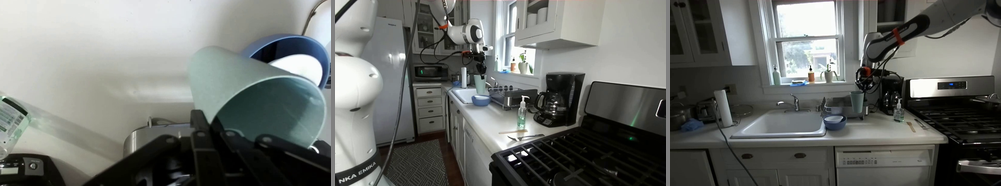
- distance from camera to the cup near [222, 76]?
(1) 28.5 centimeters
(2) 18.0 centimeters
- (2) 18.0 centimeters
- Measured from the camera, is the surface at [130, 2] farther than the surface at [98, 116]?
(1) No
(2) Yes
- (1) No
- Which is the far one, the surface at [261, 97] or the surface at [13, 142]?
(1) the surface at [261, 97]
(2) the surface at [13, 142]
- (2) the surface at [13, 142]
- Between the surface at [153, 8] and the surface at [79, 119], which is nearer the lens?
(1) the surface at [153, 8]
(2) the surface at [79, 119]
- (1) the surface at [153, 8]
